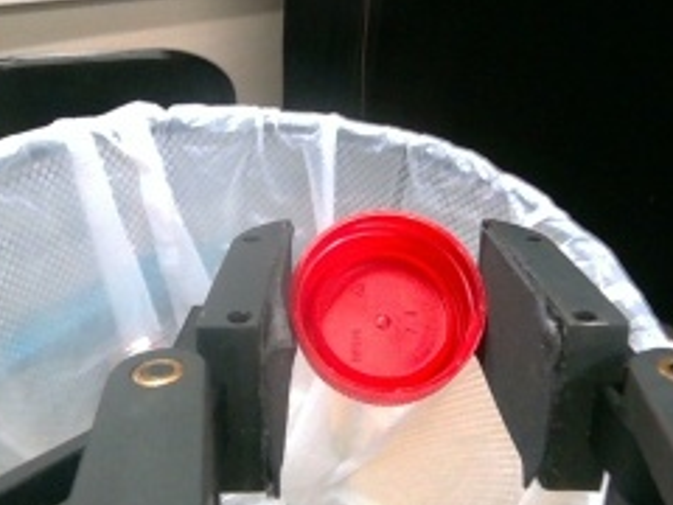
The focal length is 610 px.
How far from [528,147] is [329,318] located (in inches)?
52.72

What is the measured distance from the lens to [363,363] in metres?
0.098

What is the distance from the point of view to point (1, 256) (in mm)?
223

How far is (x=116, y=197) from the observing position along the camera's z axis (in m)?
0.256

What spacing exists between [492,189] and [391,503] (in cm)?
18.4

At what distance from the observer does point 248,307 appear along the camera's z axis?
0.252ft

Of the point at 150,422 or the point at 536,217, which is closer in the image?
the point at 150,422

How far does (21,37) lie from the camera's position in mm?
1319

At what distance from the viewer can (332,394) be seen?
1.059 ft

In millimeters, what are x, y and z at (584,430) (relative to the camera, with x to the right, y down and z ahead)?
(32, 23, 79)

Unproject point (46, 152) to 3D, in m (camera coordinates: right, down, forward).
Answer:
(-0.111, -0.038, 0.229)

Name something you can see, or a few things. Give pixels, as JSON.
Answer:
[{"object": "round red plastic cap", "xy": [385, 307]}]

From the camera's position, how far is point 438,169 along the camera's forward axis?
0.254m

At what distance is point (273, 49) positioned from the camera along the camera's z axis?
1.836 m

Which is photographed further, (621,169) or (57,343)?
(621,169)

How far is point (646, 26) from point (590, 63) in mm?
119

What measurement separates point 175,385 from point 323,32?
5.096 feet

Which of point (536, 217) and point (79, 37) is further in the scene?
point (79, 37)
